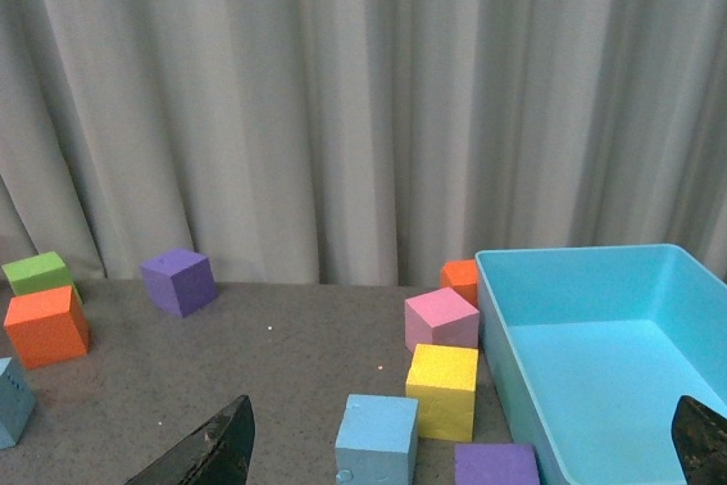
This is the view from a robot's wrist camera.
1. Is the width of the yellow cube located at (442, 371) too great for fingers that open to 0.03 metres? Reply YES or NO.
YES
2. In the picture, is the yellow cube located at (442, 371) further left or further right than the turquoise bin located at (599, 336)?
Left
